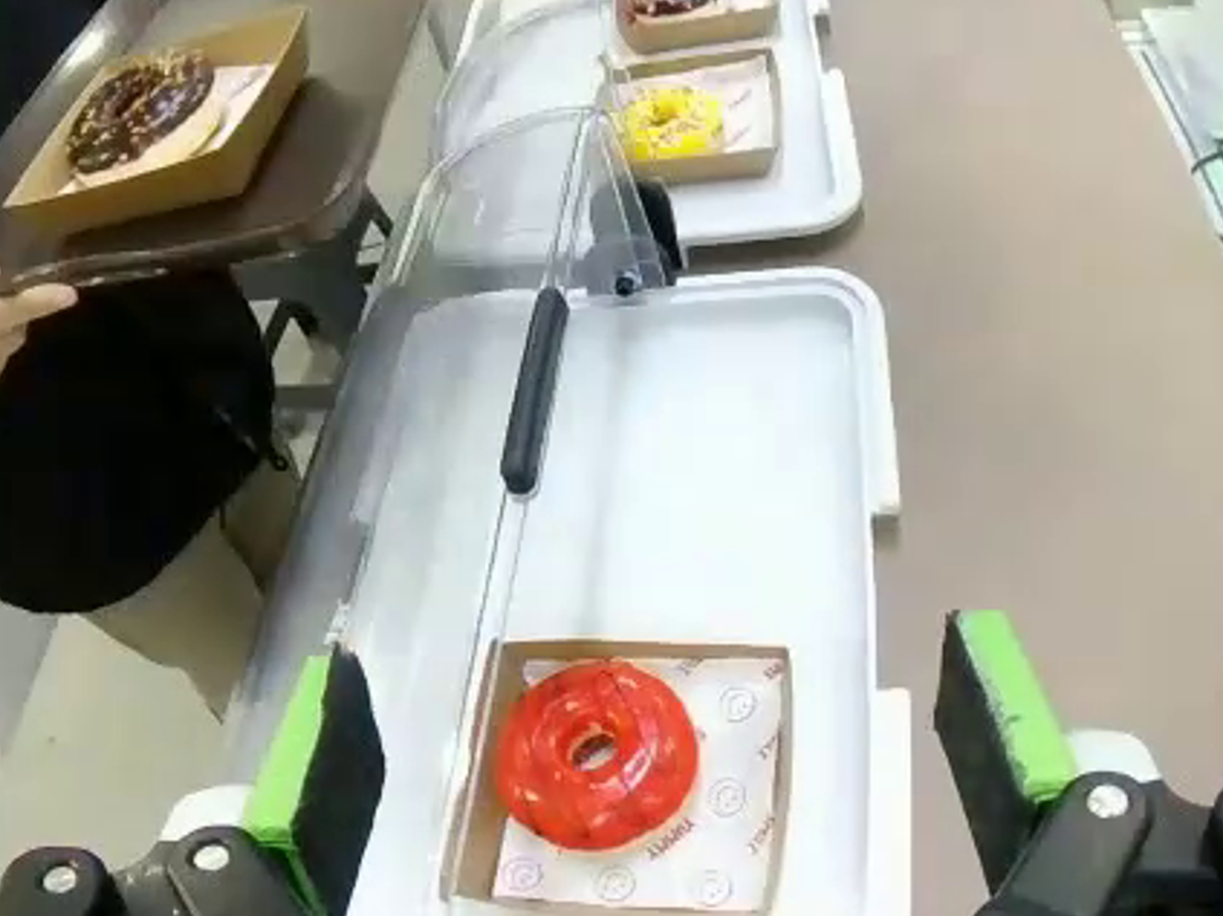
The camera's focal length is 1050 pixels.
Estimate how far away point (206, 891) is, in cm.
8.2
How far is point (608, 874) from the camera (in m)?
0.43
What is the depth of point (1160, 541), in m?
0.48
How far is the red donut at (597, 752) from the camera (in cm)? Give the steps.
Real size ≈ 9.1 cm
Edges: (498, 755), (698, 755)
Size in pixels = 698 - 498 = 200 px
Distance = focal length * real size / size in pixels = 1050 * 9.1 / 200 = 47.8 cm
